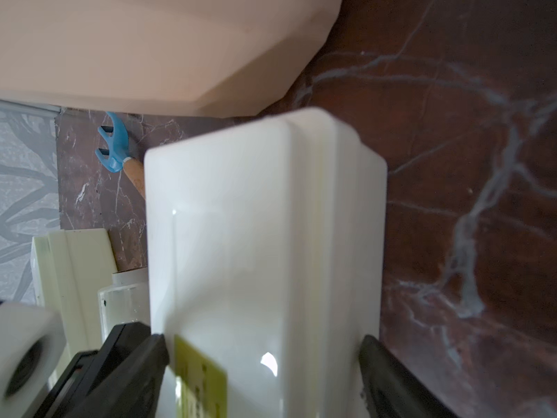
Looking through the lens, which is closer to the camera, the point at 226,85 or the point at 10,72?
the point at 10,72

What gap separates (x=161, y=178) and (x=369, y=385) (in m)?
0.10

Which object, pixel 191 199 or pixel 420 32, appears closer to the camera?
pixel 191 199

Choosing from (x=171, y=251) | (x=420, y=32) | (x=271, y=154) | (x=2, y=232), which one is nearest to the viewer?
(x=271, y=154)

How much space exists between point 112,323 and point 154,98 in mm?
204

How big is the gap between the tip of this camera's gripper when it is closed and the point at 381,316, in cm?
7.3

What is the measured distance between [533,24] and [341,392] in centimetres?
14.3

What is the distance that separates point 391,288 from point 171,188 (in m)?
0.12

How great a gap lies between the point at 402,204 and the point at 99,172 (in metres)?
0.47

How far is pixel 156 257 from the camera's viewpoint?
92 millimetres

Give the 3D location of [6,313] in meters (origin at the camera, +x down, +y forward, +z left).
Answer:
(0.037, 0.080, 0.103)

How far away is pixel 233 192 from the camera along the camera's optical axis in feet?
0.22

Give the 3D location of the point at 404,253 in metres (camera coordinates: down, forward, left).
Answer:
(0.021, 0.124, -0.063)

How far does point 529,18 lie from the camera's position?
98 millimetres

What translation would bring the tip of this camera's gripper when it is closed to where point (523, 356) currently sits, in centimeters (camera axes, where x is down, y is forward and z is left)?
(0.3, 0.7, -10.4)

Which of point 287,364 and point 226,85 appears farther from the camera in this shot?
point 226,85

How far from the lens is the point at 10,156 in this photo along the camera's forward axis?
21.53 inches

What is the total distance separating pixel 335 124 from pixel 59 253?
1.361ft

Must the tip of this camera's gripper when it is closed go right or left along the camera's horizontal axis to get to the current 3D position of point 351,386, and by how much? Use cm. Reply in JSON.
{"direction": "right", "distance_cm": 3.3}

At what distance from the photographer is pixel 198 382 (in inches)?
3.16

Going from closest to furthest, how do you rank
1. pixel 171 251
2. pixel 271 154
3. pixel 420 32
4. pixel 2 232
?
1. pixel 271 154
2. pixel 171 251
3. pixel 420 32
4. pixel 2 232

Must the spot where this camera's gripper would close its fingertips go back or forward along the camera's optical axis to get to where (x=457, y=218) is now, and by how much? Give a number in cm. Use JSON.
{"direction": "forward", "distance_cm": 1.7}

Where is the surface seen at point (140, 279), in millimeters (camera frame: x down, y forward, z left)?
(65, 218, 135)

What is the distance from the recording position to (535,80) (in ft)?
0.32

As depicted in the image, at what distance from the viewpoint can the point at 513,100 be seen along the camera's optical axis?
0.10 meters

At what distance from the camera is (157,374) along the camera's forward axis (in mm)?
85

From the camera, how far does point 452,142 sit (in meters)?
0.11
